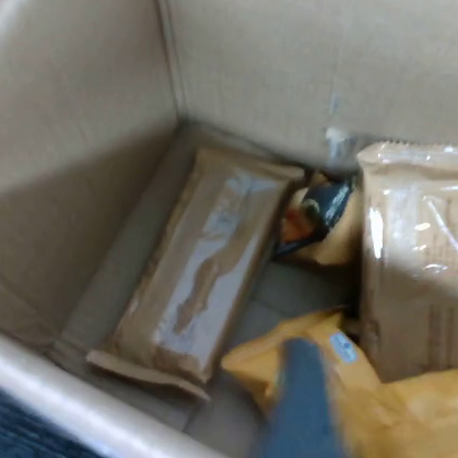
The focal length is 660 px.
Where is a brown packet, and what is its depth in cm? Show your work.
Position in the image: (165, 342)
Edges: (145, 380), (244, 155)
Apparent span = sqrt((244 - 145)^2 + (380 - 155)^2) = 246 px
Physical span: about 13.3 cm
Depth = focal length * physical span / apparent span = 660 * 13.3 / 246 = 35.7 cm
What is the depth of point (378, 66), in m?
0.28
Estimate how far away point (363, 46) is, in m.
0.27
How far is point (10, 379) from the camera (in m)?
0.17
